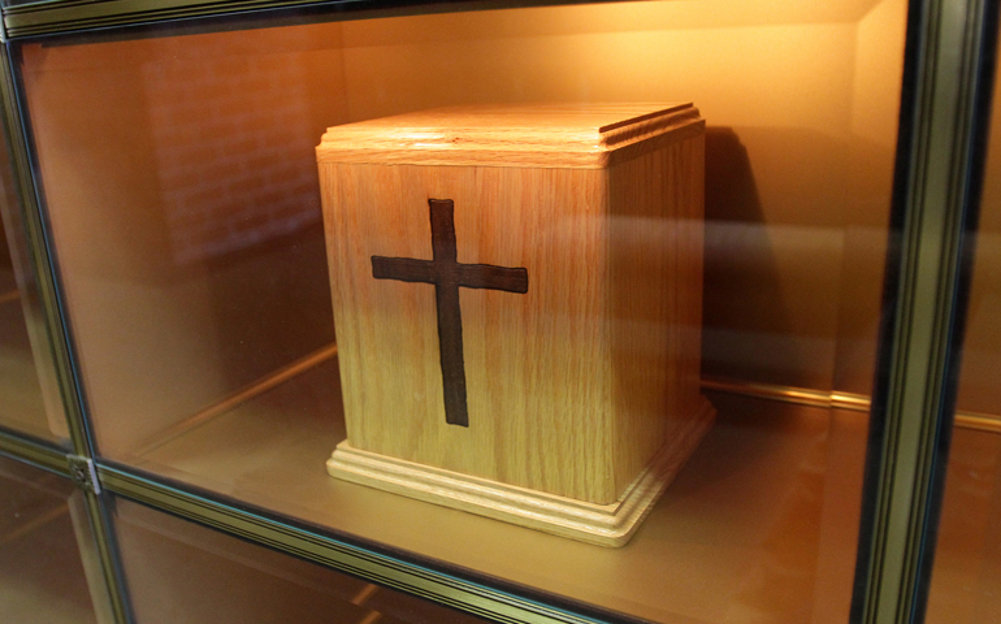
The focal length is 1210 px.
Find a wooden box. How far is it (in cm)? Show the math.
Location: (520, 307)
Opposite edges: (493, 108), (547, 529)
Span in pixels = √((547 - 493)² + (529 - 108)²) = 424 px
True span ≈ 24.3 cm
Depth = focal length × true span / span in pixels = 1210 × 24.3 / 424 = 69.3 cm
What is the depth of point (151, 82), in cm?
76.3
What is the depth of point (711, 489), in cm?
70.1
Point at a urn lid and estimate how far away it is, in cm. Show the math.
Location: (508, 134)
Opposite edges: (316, 150), (703, 124)
Span in pixels = √((703 - 316)² + (150 - 124)²) = 388 px
True span ≈ 21.5 cm
Depth = focal length × true span / span in pixels = 1210 × 21.5 / 388 = 67.0 cm
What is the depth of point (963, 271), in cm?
51.8
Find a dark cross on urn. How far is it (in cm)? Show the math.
Location: (450, 298)
Opposite edges: (437, 199), (466, 425)
Span in pixels = √((466 - 437)² + (425 - 199)²) = 228 px
True span ≈ 13.1 cm
Depth = focal length × true span / span in pixels = 1210 × 13.1 / 228 = 69.5 cm
